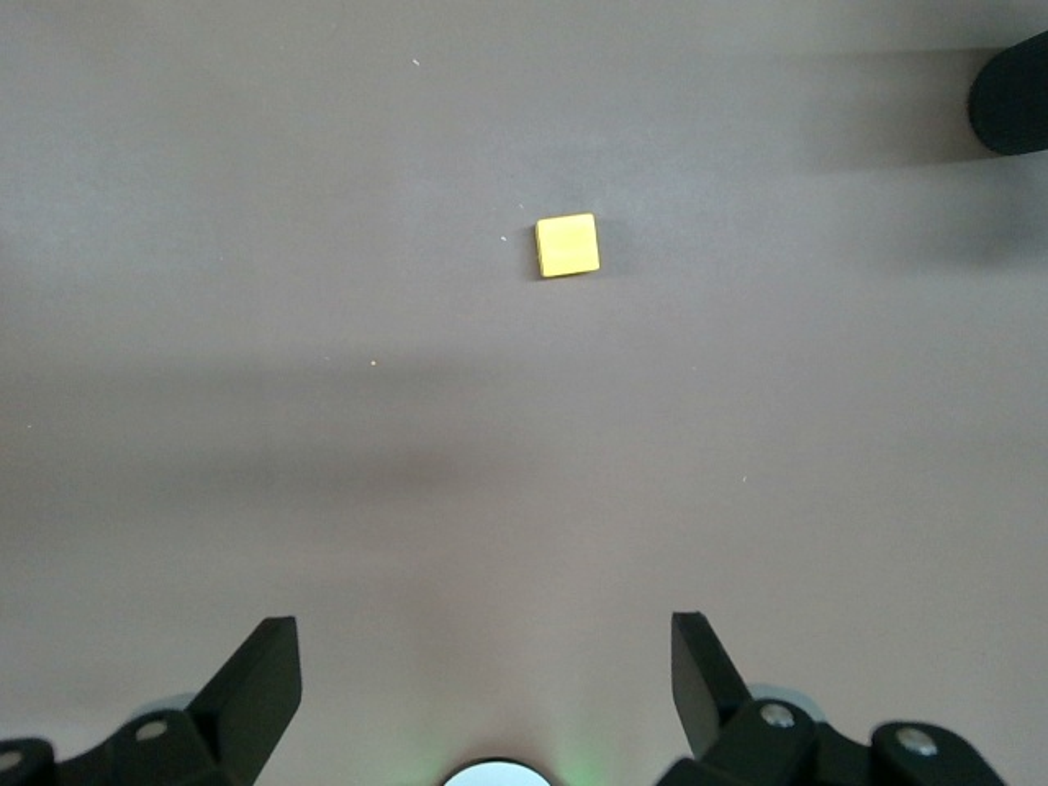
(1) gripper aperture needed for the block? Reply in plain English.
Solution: Edge to edge, the block spans 5.5 cm.
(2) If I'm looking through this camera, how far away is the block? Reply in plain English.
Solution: The depth of the block is 55.8 cm.
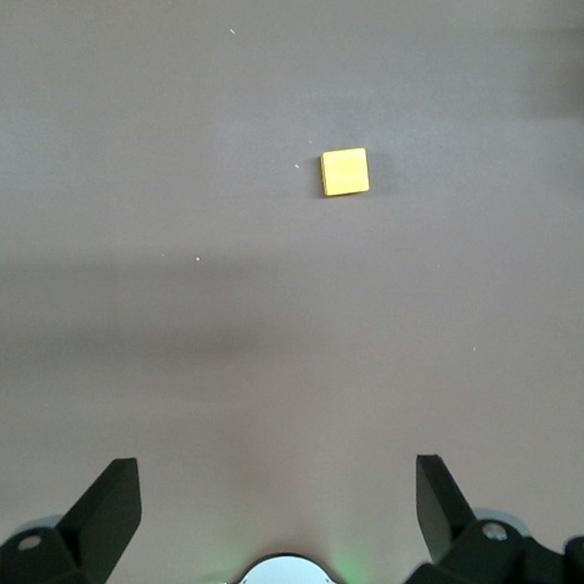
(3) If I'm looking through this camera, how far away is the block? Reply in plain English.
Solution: The depth of the block is 55.0 cm.
